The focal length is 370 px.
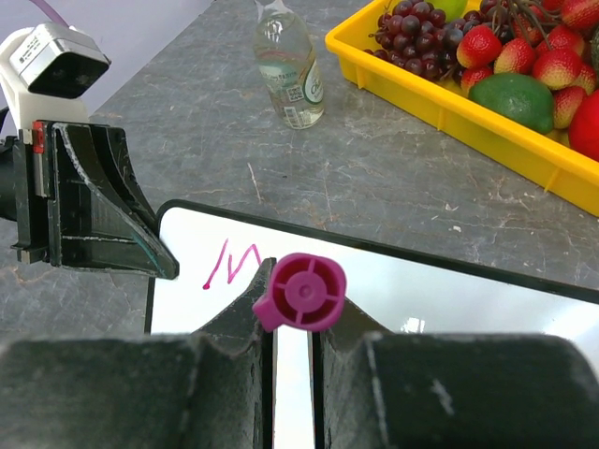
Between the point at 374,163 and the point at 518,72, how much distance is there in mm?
166

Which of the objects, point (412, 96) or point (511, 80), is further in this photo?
point (412, 96)

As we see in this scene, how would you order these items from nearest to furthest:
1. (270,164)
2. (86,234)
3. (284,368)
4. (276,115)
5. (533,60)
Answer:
(284,368), (86,234), (533,60), (270,164), (276,115)

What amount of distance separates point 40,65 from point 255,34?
0.748ft

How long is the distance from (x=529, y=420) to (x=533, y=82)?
1.277ft

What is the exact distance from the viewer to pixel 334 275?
0.255 feet

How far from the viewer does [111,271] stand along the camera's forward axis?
253 mm

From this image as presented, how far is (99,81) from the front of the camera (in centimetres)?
67.7

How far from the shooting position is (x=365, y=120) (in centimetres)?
44.9

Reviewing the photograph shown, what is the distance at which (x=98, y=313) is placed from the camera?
1.299 feet

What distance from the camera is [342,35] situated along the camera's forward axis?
1.510 ft

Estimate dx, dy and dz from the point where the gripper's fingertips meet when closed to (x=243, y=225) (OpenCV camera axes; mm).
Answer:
(-31, -18, 78)

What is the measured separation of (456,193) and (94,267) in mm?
327

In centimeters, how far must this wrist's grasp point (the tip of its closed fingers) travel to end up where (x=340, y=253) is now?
6.2

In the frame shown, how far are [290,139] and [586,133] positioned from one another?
0.987ft

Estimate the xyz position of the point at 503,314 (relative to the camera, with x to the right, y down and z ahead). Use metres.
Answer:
(0.098, 0.043, 0.173)

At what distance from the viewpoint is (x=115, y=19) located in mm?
657

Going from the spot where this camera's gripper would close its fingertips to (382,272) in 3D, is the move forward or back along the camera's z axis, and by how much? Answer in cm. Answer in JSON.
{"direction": "forward", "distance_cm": 4.8}

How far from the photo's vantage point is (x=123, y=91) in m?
0.631

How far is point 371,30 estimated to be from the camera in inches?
18.89

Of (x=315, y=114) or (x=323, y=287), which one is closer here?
(x=323, y=287)

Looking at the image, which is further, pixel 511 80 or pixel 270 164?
pixel 270 164

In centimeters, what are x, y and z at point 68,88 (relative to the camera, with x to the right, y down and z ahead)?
(-15.2, -9.1, 24.1)

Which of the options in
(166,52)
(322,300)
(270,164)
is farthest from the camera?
(166,52)

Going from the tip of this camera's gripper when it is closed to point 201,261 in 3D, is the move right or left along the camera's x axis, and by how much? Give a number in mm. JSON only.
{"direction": "left", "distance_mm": 62}

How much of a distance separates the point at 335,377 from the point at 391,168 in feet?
1.196

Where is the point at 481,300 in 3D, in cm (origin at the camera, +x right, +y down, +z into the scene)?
(9.0, 3.7, 17.7)
